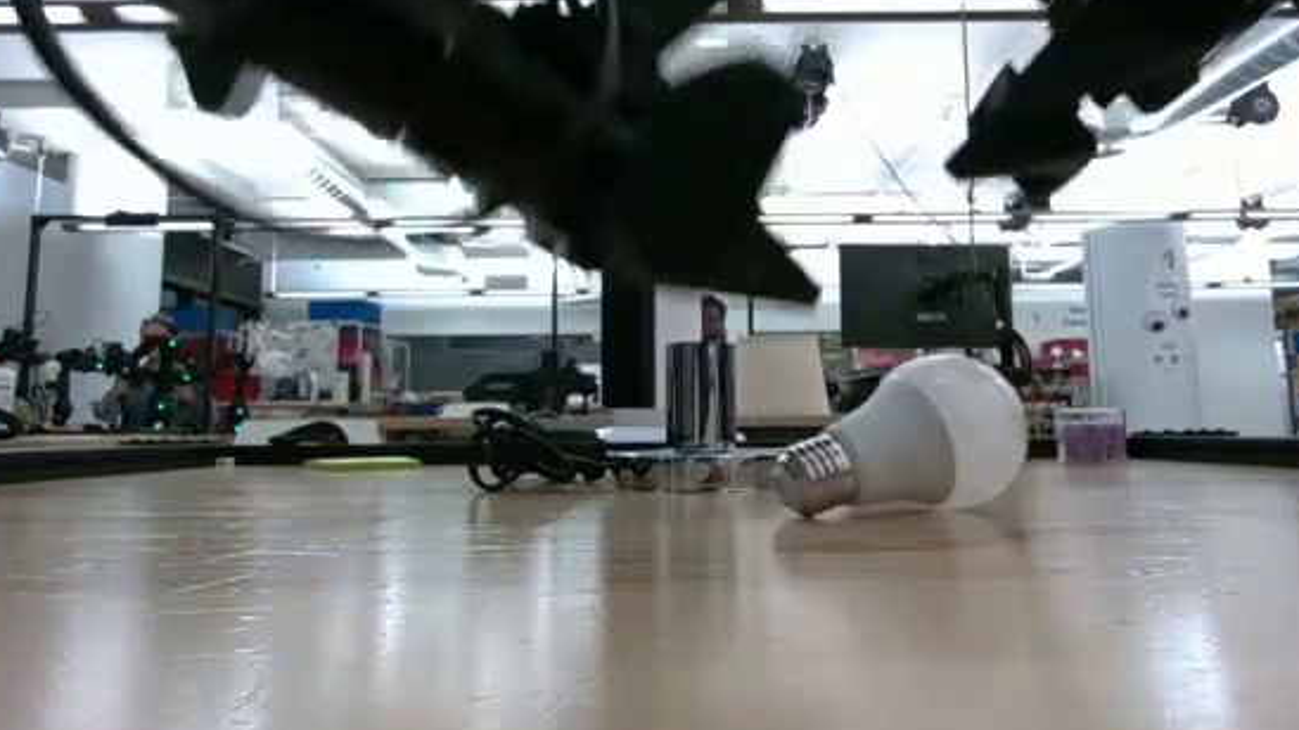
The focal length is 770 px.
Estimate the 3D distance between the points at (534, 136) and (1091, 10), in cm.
21.8
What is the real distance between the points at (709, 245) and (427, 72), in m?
0.108
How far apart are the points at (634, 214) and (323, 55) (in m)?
0.109
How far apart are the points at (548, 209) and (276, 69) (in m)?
0.088
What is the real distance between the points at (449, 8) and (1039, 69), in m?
0.216
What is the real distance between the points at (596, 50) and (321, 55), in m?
0.078
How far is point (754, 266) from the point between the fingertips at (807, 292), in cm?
3.3
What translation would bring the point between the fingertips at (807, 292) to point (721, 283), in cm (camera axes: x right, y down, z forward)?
-3.6, -0.2, -2.8
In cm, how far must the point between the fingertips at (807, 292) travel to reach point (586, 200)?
10.0
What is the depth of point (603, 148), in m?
0.239
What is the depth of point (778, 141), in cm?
18.6
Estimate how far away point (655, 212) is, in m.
0.180
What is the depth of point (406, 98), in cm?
22.6
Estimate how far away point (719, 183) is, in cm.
18.4
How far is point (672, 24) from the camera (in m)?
0.244
